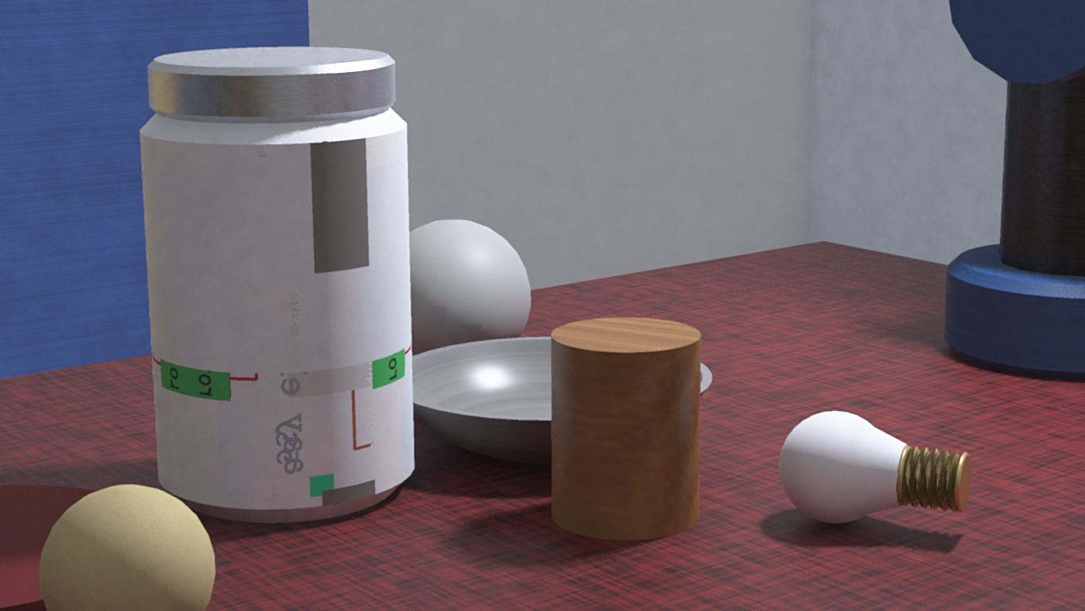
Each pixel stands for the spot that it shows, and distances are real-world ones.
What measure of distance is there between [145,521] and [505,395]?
0.226 m

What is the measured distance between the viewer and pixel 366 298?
519mm

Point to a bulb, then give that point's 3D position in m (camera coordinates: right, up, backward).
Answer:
(866, 471), at (0.088, -0.045, -0.508)

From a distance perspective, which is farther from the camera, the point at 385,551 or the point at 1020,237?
the point at 1020,237

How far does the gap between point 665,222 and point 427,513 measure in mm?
4048

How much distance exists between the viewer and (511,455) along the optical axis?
0.567 m

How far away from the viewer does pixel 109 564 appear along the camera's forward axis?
0.414 meters

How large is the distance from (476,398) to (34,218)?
5.611 feet

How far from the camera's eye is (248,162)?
49.9cm

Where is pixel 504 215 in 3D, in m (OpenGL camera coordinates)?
(-0.086, 0.207, -4.298)

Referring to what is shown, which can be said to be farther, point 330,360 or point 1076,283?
point 1076,283

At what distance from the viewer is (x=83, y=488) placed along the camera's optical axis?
0.559m

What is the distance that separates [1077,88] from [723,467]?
207 mm

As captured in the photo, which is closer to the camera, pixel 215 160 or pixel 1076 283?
pixel 215 160

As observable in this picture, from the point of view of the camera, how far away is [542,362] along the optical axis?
25.29 inches

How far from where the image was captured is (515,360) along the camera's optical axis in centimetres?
64.2

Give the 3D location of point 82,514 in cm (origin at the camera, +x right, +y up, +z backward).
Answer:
(-10.4, -4.7, -42.3)

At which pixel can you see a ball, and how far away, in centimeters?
[464, 286], 65.5 centimeters

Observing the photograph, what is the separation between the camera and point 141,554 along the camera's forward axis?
416 mm
